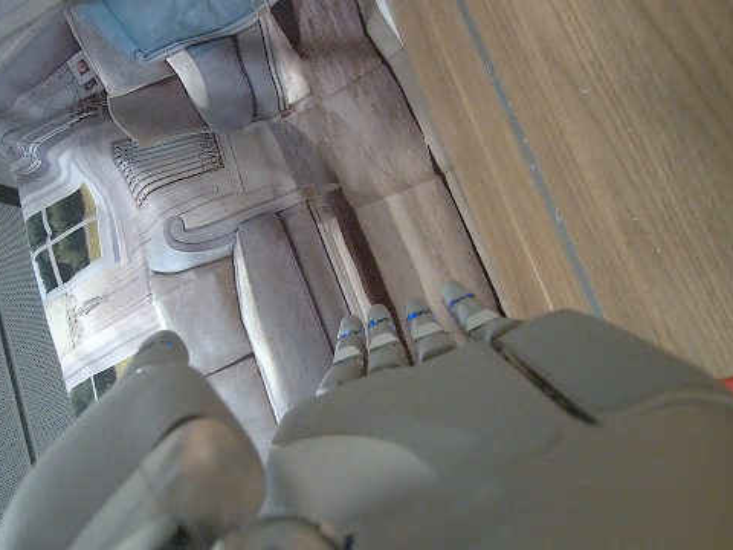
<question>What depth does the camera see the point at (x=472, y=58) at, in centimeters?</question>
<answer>39.0 cm</answer>
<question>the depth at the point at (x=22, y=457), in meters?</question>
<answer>0.979 m</answer>
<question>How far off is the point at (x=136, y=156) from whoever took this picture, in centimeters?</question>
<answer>58.1 cm</answer>
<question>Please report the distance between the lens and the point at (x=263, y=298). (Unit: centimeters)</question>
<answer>54.0 cm</answer>
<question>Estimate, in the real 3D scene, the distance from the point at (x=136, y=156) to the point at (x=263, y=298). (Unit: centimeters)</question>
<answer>35.3 cm</answer>
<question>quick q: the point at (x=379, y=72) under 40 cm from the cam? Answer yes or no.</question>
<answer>no</answer>
